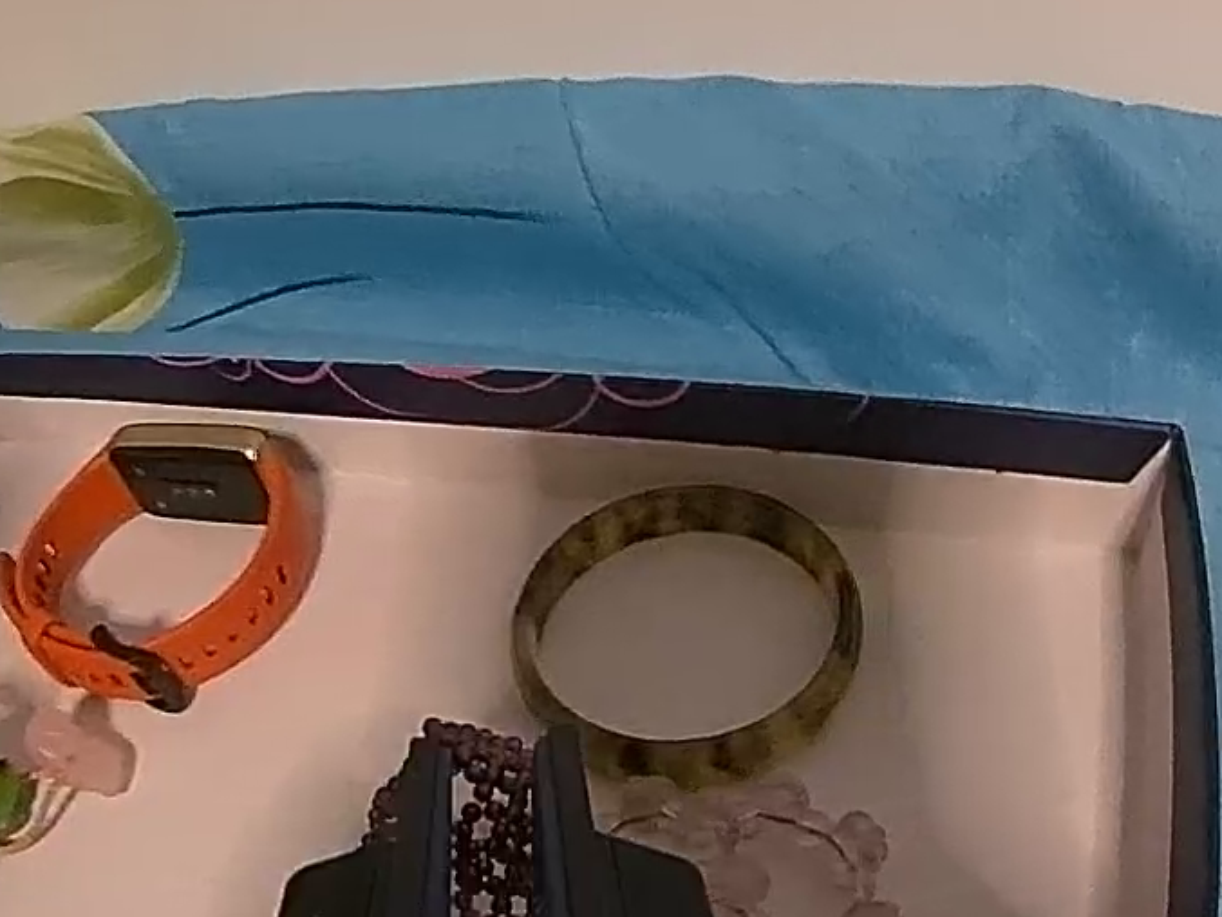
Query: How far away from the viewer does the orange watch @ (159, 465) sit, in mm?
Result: 239
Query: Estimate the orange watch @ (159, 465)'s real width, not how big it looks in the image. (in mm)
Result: 68
